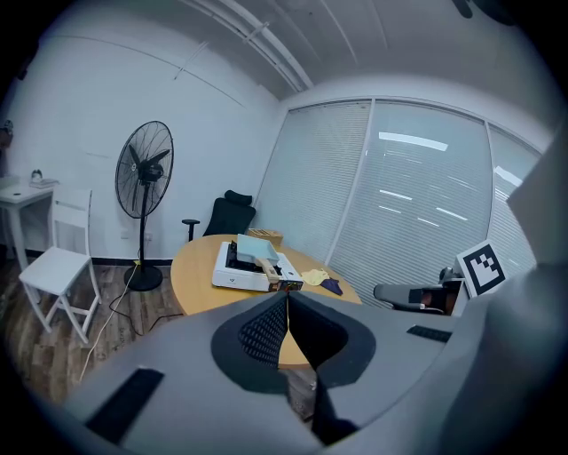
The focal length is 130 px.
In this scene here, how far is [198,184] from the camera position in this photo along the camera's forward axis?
1.268 metres

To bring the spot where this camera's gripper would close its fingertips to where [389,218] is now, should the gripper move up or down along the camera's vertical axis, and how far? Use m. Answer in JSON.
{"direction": "up", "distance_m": 0.109}

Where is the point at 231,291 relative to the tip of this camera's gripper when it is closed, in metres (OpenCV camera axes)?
(-0.189, 0.164, 0.295)

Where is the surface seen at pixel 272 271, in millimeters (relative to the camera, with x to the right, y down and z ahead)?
(-28, 104, 298)

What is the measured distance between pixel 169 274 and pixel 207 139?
1.490 m

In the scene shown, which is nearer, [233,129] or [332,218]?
[332,218]

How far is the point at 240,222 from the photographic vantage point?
4.822ft

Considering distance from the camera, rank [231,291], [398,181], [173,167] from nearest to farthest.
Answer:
1. [231,291]
2. [398,181]
3. [173,167]

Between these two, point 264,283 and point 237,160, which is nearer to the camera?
point 264,283

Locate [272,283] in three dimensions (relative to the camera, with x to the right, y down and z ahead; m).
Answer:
(-0.042, 0.197, 0.436)

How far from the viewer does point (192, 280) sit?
0.371 m

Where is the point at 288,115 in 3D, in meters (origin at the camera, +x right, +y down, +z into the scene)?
(0.049, -1.452, 1.469)

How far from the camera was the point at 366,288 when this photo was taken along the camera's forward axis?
81.0 centimetres

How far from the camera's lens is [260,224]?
59.15 inches

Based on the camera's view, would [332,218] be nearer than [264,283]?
No

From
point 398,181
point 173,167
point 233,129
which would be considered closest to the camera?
point 398,181

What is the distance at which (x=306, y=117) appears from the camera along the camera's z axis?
50.77 inches

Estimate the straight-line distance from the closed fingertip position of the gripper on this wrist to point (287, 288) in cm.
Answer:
39.0

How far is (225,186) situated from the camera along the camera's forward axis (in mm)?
1496

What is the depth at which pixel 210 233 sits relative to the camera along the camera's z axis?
4.509ft

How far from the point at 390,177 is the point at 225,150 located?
1642 mm

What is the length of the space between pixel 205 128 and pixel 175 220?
1038mm

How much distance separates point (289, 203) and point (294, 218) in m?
0.163

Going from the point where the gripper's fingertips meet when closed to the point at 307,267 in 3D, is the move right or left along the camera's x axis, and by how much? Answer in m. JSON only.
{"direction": "right", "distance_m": 0.133}

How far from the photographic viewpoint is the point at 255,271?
44.1 centimetres

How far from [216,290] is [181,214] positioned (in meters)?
1.272

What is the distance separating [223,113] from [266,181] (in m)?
0.964
